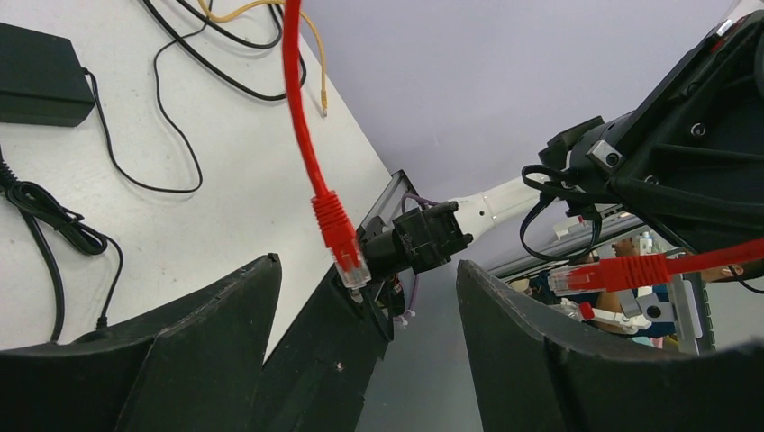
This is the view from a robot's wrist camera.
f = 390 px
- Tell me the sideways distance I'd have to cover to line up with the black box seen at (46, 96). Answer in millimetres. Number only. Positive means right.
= -225
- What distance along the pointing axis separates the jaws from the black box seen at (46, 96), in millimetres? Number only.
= 149
